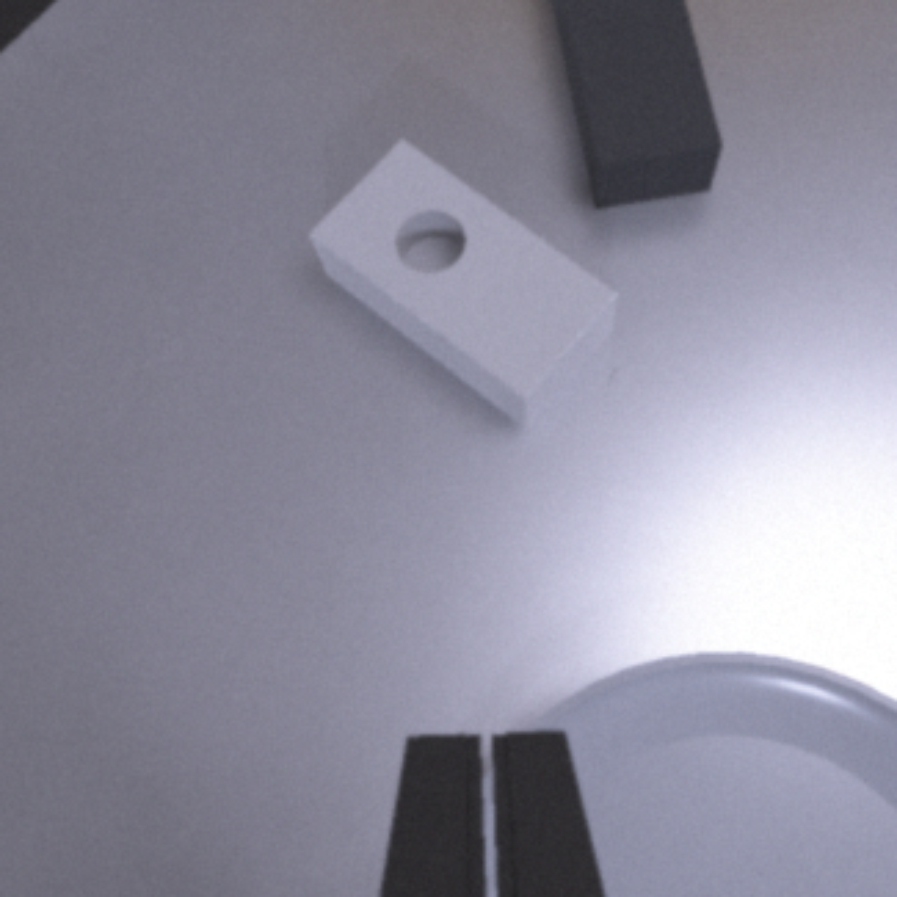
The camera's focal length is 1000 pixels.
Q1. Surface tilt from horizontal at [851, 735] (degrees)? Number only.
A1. 22

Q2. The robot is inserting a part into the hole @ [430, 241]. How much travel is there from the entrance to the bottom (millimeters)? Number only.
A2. 13

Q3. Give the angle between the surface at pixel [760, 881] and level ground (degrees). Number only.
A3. 0

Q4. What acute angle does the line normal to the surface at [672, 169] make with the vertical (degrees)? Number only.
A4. 90

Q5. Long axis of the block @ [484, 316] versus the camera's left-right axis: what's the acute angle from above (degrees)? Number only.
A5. 41

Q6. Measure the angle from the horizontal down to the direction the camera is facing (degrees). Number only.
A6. 71

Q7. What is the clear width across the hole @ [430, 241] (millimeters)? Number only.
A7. 18

